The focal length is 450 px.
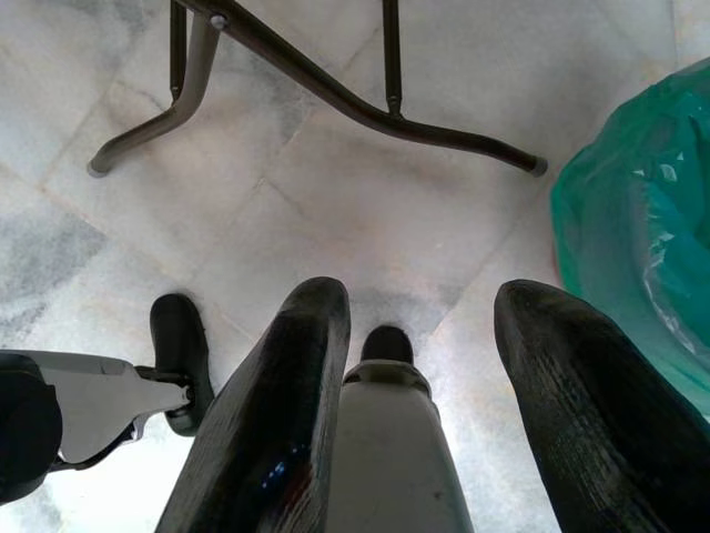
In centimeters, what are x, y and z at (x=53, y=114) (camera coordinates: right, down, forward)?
(-45.2, -22.1, 66.6)

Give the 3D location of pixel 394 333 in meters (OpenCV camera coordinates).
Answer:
(0.054, 0.098, 0.614)

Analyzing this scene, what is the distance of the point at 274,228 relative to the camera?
0.64 metres

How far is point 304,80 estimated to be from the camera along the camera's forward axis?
381 mm

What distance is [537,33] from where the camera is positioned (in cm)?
63.3

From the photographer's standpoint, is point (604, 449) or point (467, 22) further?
point (467, 22)

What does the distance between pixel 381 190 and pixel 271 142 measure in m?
0.17

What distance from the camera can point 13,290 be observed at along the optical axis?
2.150ft

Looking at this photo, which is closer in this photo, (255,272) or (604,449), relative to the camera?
(604,449)

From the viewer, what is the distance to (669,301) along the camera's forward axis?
333 millimetres

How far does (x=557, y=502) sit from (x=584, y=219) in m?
0.37

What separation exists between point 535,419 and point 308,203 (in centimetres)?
57.8

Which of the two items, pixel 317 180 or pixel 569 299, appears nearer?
pixel 569 299

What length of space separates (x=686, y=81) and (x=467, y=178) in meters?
0.30

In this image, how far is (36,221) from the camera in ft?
2.16

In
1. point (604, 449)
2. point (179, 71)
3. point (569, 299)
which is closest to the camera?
point (604, 449)

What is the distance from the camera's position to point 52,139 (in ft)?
2.18

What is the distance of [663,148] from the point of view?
33.7cm

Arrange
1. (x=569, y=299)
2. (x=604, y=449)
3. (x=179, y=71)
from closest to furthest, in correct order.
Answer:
(x=604, y=449) → (x=569, y=299) → (x=179, y=71)

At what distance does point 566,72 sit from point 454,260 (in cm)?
31.1

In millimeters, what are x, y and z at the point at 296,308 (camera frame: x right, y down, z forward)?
(-10, 8, 77)

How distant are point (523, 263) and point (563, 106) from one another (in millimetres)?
230

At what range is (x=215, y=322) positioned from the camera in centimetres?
63.8
